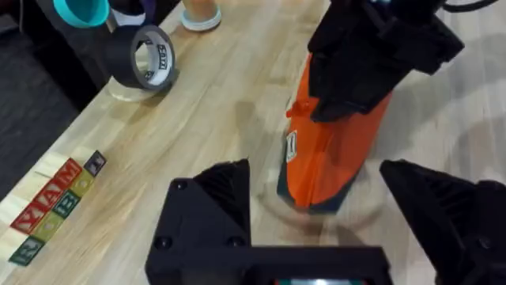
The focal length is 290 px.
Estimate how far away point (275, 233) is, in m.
0.332
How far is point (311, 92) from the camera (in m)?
0.282
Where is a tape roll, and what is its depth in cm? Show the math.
Pixel: (129, 36)
Opposite edges: (104, 58), (174, 58)
Size in the image = 174 - 104 = 70 px
Real size ≈ 10.4 cm
Distance = focal length · real size / size in the image = 290 · 10.4 / 70 = 43.1 cm
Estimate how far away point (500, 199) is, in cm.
12.3
